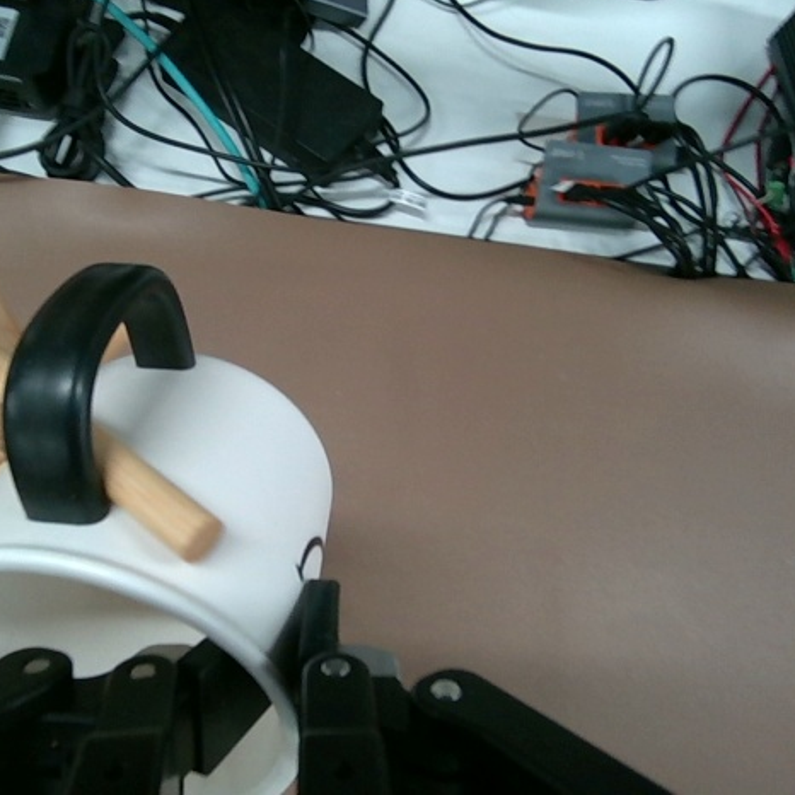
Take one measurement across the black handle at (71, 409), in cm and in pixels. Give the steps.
Real size: about 5.3 cm
Edge pixels: (21, 498), (154, 268)
Apparent size = sqrt((154 - 21)^2 + (498 - 268)^2) = 266 px
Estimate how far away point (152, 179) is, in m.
0.539
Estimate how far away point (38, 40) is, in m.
0.515
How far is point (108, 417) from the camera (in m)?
0.149
